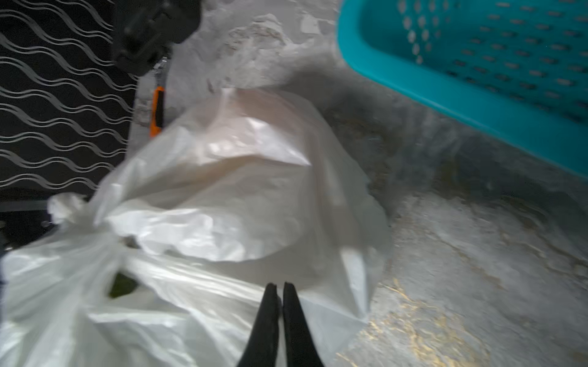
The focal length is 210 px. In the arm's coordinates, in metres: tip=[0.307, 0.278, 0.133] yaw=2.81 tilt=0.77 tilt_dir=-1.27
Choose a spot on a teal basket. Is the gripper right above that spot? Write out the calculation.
Teal basket: at (491, 61)
Spot straight below the gripper: (350, 251)
Gap right in the image: about 0.113 m
Gap up in the image: about 0.144 m
Image right, in the arm's axes = (cos(yaw), sin(yaw)) = (cos(2.81), sin(2.81)) = (-0.946, 0.326)
Image up, in the arm's axes = (-sin(yaw), cos(yaw)) = (-0.326, -0.946)
Move = gap right * image right + gap up * image up = 0.113 * (-0.946, 0.326) + 0.144 * (-0.326, -0.946) = (-0.154, -0.099) m
New position = tip + move = (0.307, 0.278) + (-0.154, -0.099) = (0.153, 0.179) m
Length of the move = sqrt((-0.154)^2 + (-0.099)^2) = 0.183 m
Lined up (within 0.02 m)? 0.183 >= 0.02, so no
